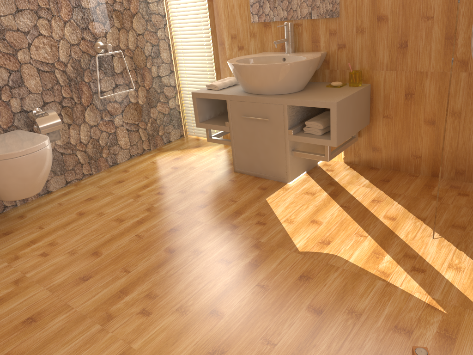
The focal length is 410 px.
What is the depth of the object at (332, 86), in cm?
268.5
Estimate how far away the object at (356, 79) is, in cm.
261.7
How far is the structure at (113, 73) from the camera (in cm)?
305.8
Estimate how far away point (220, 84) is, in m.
3.004
